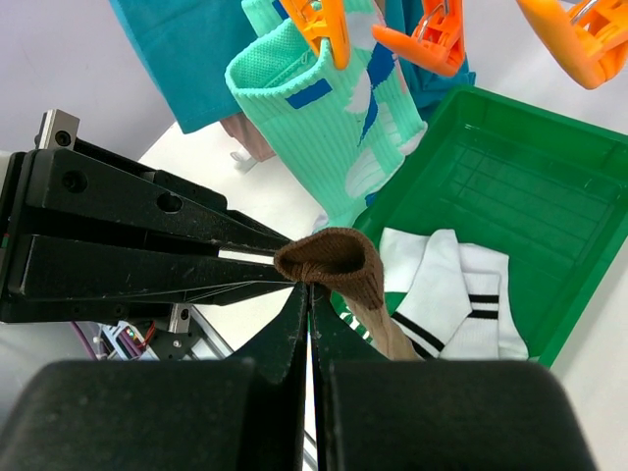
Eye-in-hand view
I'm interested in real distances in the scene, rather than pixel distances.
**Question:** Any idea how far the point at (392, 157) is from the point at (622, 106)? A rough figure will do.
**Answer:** 36 centimeters.

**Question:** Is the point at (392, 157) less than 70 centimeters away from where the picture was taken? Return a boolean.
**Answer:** True

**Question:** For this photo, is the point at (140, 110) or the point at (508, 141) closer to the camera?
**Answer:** The point at (508, 141).

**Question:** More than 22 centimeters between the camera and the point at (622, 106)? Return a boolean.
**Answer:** True

